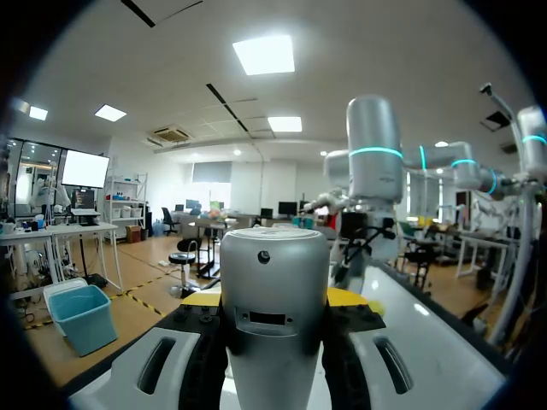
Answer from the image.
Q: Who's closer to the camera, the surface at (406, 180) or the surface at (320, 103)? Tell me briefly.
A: Closer: the surface at (320, 103)
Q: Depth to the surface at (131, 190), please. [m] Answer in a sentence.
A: It's 3.63 m away.
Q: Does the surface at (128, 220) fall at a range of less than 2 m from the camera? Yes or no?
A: No.
